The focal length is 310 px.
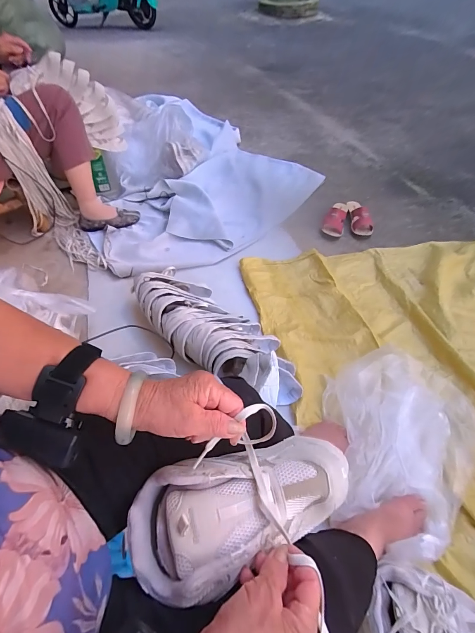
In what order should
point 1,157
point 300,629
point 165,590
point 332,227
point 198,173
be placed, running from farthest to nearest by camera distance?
point 198,173, point 332,227, point 1,157, point 165,590, point 300,629

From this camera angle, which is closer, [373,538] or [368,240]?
[373,538]

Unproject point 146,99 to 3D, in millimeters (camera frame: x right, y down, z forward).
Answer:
(-573, -1373, 1958)

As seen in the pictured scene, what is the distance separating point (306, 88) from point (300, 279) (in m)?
2.013

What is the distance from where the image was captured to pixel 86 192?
3.712 ft

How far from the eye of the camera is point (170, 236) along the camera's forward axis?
1.176 metres

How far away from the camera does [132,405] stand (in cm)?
26.9

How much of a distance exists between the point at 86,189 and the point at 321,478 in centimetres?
120.3

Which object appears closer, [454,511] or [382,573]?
[382,573]

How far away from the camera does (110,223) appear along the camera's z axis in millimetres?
1210

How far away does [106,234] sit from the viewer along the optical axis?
1.175 m

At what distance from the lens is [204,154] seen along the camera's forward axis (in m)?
1.492

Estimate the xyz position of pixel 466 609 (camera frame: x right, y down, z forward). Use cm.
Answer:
(38.4, 49.2, 52.0)

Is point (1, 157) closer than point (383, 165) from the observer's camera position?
Yes

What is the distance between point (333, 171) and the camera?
65.43 inches

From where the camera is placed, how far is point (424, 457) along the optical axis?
0.659 meters

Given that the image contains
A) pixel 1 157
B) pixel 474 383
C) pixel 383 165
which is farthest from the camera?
pixel 383 165

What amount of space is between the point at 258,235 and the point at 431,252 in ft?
2.136

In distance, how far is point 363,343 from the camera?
887 millimetres

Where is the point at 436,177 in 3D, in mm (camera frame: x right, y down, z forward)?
(1060, -741, 1652)

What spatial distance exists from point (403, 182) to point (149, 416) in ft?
5.919

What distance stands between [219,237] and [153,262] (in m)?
0.268

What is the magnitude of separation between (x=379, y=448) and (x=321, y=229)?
2.860 ft
